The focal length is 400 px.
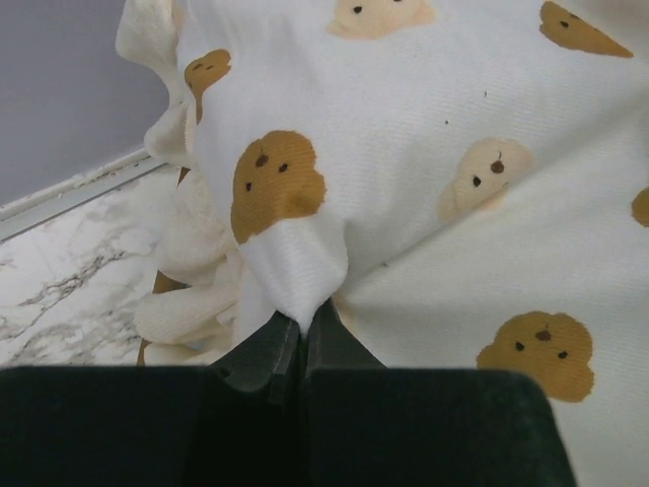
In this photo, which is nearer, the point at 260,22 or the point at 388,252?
the point at 388,252

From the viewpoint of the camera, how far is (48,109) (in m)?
0.36

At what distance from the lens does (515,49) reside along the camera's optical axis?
5.22 inches

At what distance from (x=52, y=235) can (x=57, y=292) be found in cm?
6.3

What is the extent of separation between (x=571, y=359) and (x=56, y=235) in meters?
0.45

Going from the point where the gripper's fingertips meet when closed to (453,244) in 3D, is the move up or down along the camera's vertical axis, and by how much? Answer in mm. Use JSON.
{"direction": "up", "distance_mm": 20}

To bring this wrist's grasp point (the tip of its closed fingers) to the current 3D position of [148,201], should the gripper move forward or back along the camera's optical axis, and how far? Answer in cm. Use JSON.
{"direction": "forward", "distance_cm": 28.1}

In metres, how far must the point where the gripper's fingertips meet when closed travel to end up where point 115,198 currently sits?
0.36

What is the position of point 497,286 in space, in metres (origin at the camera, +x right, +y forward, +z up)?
(0.060, 0.141, -0.014)

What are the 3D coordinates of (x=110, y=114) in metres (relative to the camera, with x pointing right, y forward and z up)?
(-0.226, 0.409, 0.140)

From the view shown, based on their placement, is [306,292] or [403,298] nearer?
[306,292]

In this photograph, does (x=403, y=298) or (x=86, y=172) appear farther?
(x=86, y=172)

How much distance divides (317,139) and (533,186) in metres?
0.08

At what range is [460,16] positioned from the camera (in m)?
0.14

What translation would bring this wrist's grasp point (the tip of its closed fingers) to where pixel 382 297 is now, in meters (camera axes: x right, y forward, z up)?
(0.026, -0.006, 0.001)

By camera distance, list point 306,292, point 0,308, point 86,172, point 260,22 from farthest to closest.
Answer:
point 86,172 > point 0,308 > point 260,22 > point 306,292

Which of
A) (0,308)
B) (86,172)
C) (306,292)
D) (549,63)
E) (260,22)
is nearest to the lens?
(306,292)

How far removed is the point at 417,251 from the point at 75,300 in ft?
1.20

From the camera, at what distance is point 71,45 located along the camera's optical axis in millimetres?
334

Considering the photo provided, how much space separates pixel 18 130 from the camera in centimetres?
36.3

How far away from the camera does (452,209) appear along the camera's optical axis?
136 millimetres

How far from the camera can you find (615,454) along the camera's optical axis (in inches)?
5.56

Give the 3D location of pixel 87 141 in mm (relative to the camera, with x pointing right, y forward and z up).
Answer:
(-255, 418, 114)

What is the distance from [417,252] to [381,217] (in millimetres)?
28

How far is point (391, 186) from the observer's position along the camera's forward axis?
12.2 centimetres

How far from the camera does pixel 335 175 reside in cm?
11.8

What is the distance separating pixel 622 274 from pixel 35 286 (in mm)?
455
